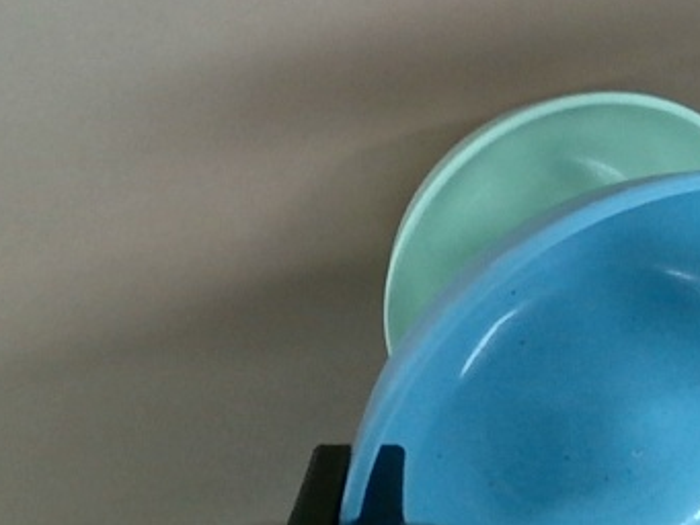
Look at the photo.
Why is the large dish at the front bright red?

It isn't red; the large dish at the front is blue.

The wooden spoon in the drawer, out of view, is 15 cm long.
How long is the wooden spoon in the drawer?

15 cm long

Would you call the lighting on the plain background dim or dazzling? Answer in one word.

Dim

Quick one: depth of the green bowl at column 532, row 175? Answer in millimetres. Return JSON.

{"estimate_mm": 272}

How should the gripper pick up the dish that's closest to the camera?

Grip it gently by the rim with one finger on each side, and keep it level as it lifts.

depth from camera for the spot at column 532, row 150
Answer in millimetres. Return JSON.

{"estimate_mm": 267}

